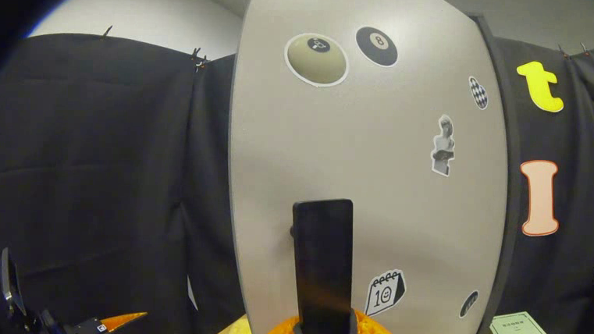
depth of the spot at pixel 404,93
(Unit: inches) About 5.6 inches from the camera.
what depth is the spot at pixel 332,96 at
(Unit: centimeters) Approximately 13.2 centimeters.
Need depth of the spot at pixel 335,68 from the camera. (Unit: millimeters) It's about 135 millimeters away.
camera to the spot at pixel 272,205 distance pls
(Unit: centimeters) Maybe 10.9 centimeters.
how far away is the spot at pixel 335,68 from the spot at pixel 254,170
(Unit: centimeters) Estimated: 8.2 centimeters.
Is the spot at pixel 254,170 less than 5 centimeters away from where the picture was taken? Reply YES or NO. NO.
